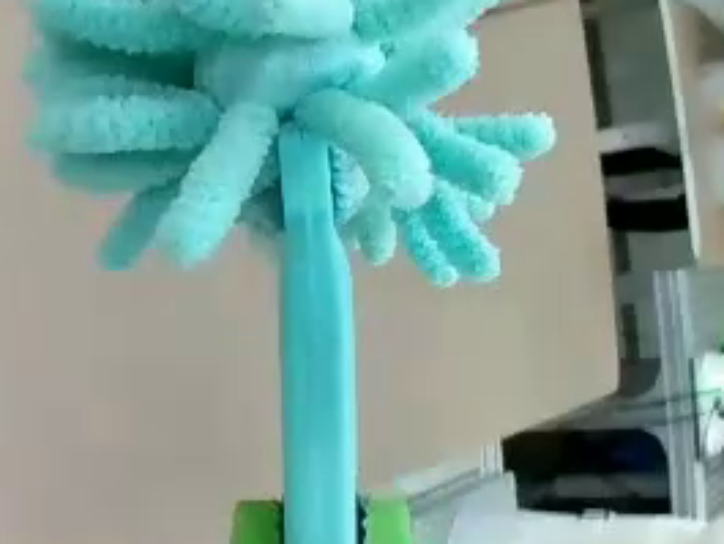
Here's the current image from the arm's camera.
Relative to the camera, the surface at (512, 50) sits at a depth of 101.1 centimetres.
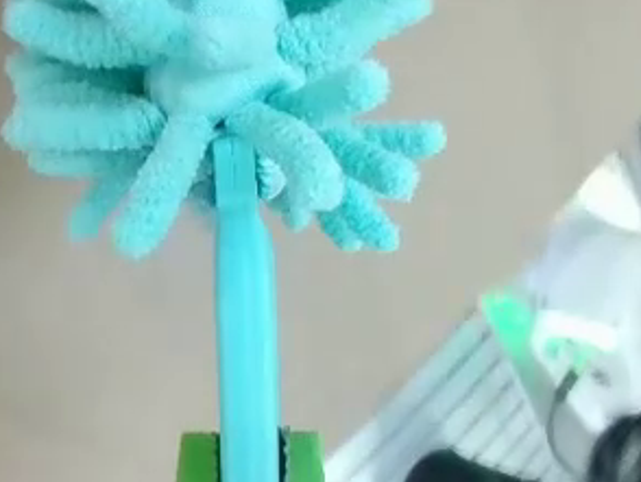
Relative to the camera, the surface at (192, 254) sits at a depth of 37.8 centimetres.
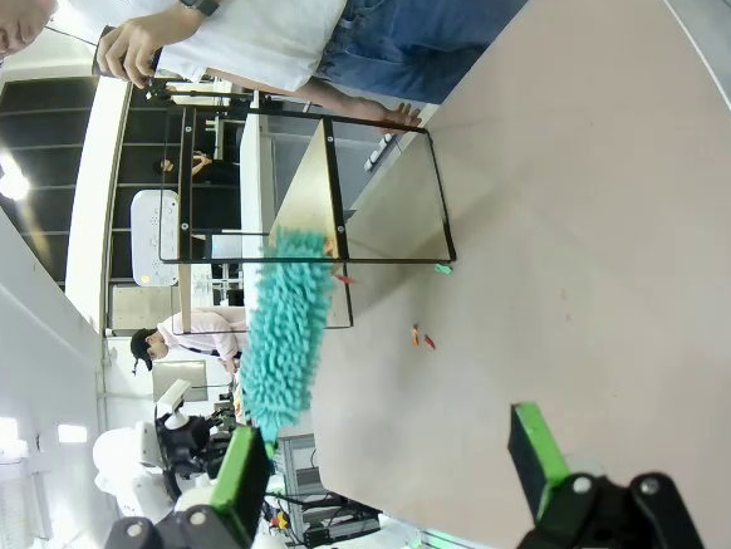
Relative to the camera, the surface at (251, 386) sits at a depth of 60.1 centimetres.
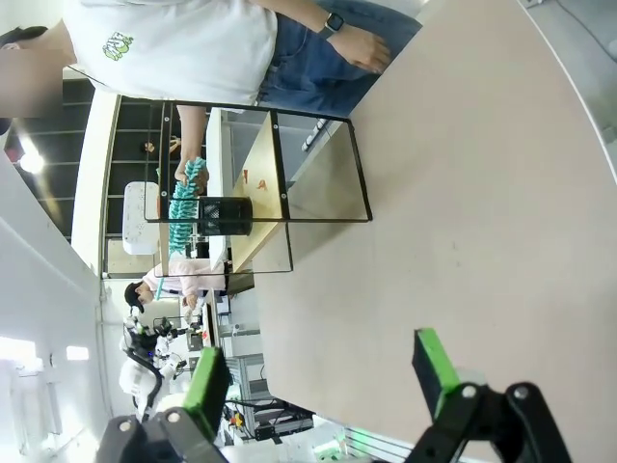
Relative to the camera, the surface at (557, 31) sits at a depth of 80.9 centimetres.
